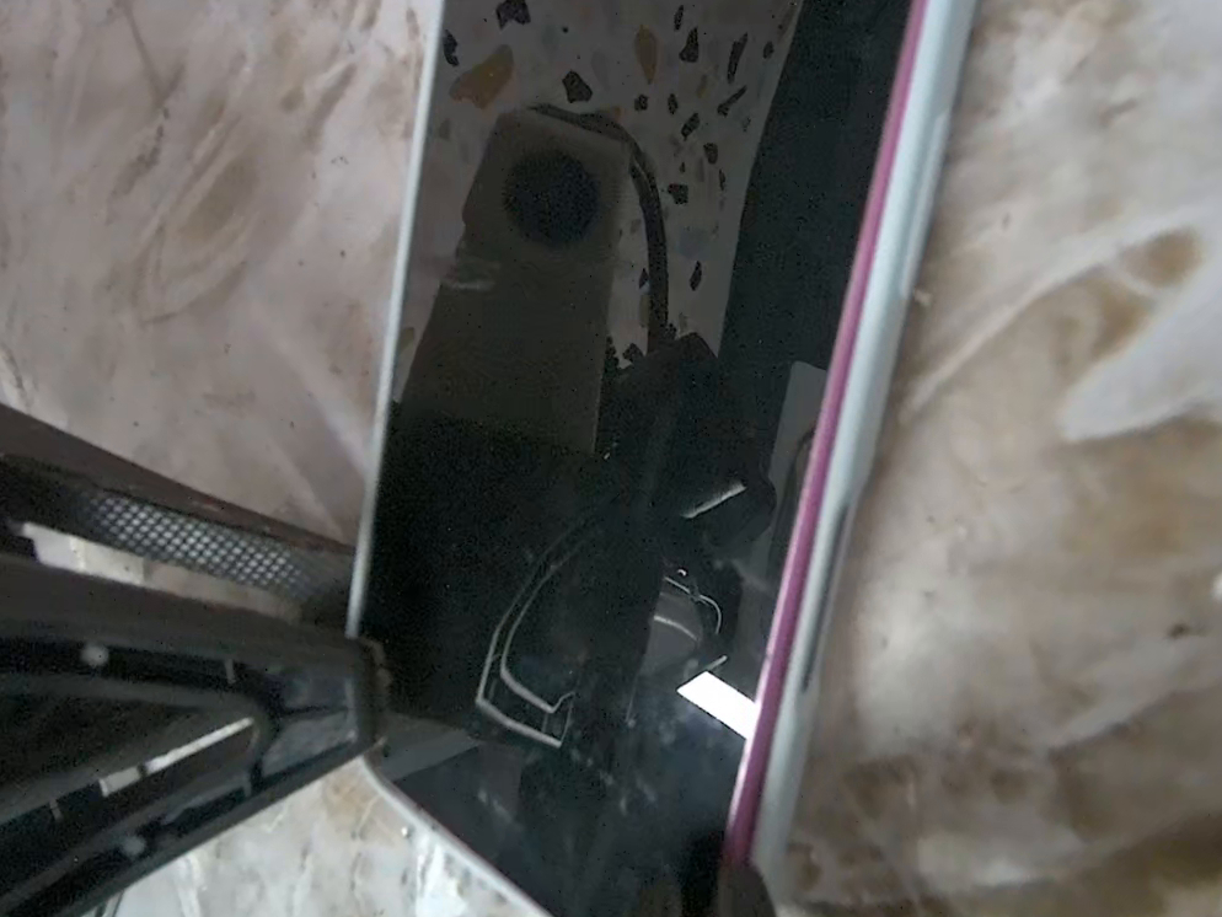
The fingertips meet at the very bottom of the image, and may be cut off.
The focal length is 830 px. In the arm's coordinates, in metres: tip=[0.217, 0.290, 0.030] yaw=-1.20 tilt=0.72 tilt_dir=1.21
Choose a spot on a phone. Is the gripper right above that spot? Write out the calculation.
Phone: at (623, 275)
Where the gripper would land: (758, 857)
Error right in the image: about -0.012 m
Error up in the image: about 0.070 m
Image right, in the arm's axes = (cos(yaw), sin(yaw)) = (cos(-1.20), sin(-1.20)) = (0.362, -0.932)
Image up, in the arm's axes = (-sin(yaw), cos(yaw)) = (0.932, 0.362)
Move = error right * image right + error up * image up = -0.012 * (0.362, -0.932) + 0.070 * (0.932, 0.362) = (0.061, 0.037) m
Goal = tip + move = (0.217, 0.290) + (0.061, 0.037) = (0.278, 0.327) m
Distance to move = sqrt(0.061^2 + 0.037^2) = 0.071 m
Lined up (within 0.02 m)? 0.071 >= 0.02, so no
